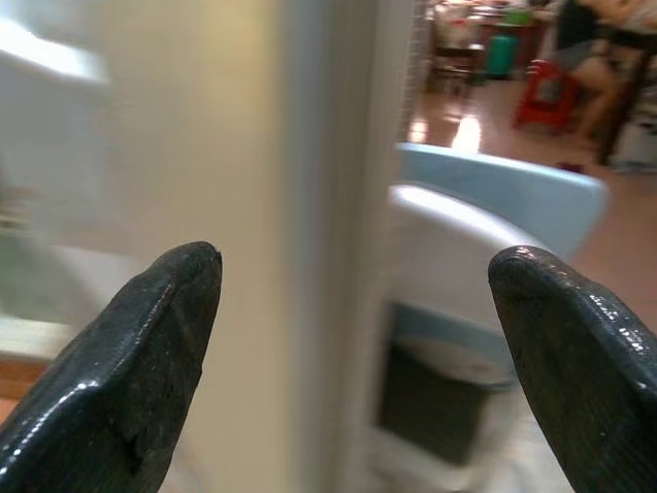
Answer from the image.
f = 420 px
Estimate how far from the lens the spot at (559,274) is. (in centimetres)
8 cm.
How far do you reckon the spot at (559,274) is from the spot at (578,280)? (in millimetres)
3 mm.
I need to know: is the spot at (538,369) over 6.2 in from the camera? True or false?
False.
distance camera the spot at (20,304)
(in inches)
33 in.
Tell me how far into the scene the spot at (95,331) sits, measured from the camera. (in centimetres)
6 cm.
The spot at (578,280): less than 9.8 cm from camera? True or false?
True.
